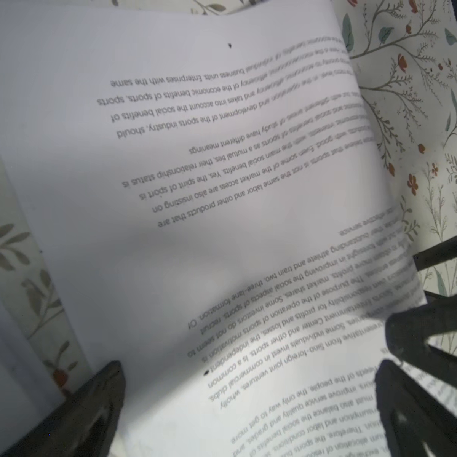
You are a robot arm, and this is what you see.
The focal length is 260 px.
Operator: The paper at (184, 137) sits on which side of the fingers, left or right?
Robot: Left
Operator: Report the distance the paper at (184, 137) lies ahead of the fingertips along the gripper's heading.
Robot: 6 centimeters
